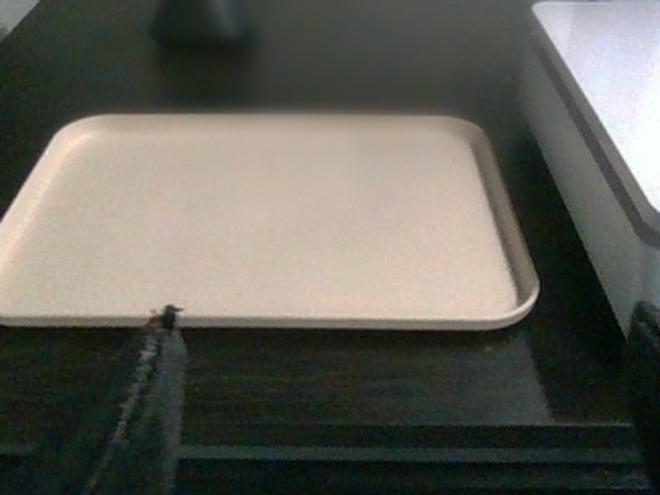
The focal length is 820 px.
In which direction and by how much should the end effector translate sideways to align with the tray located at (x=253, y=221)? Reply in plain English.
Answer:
The lateral offset of the tray located at (x=253, y=221) from the gripper fingertips is 2.0 inches to the left.
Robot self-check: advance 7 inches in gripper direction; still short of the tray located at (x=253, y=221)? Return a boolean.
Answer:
True
